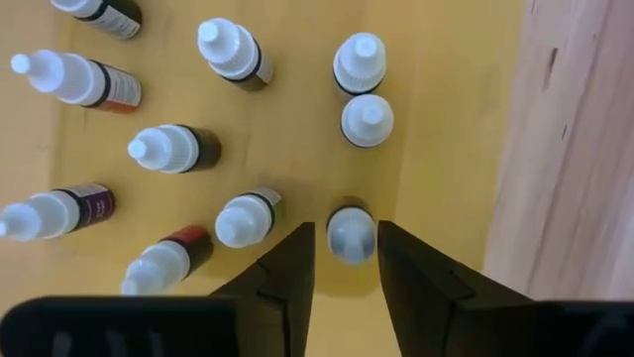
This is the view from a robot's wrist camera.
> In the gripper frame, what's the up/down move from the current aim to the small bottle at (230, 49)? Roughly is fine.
up 6 cm
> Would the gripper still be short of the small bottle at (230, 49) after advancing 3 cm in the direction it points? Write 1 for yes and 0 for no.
0
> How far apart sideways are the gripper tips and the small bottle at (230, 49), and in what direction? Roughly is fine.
left 4 cm
